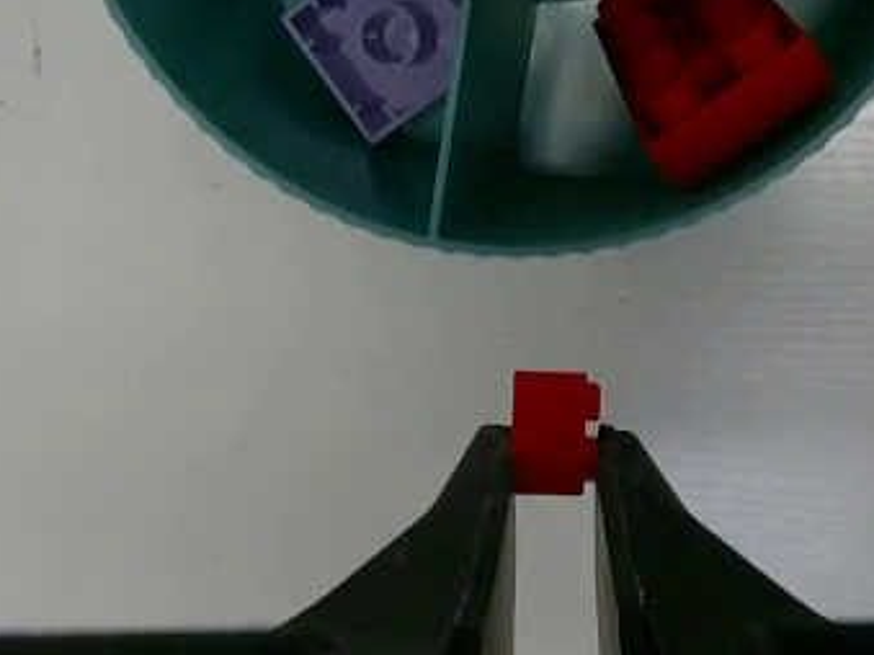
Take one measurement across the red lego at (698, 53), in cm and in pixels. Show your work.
Actual size ≈ 3.0 cm
Edge pixels: (627, 102), (774, 2)
Size in the image = √((774 − 627)² + (102 − 2)²) = 178 px
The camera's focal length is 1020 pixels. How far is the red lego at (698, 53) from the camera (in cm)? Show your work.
Depth = focal length × actual size ÷ size in the image = 1020 × 3.0 ÷ 178 = 17.2 cm
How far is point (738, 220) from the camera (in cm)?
25.5
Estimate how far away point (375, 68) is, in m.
0.211
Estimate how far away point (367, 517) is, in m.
0.289
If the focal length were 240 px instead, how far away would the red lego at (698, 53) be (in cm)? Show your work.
Depth = focal length × actual size ÷ size in the image = 240 × 3.0 ÷ 178 = 4.0 cm
